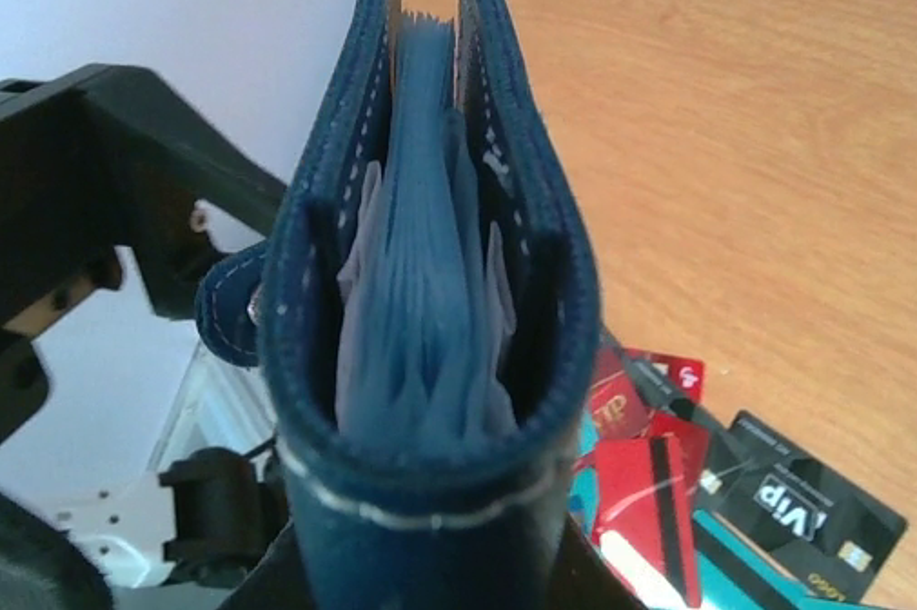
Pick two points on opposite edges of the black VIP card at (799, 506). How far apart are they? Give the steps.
True size ~ 5.1 cm
Edges: (768, 552), (826, 467)
Apparent size = sqrt((826 - 768)**2 + (552 - 467)**2) = 103 px
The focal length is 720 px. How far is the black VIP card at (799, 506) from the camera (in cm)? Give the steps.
Distance = focal length * true size / apparent size = 720 * 5.1 / 103 = 35.7 cm
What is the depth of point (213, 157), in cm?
15.9
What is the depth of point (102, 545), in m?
0.452
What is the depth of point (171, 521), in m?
0.473
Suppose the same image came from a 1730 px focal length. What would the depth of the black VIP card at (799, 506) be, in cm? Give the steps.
Distance = focal length * true size / apparent size = 1730 * 5.1 / 103 = 85.7 cm
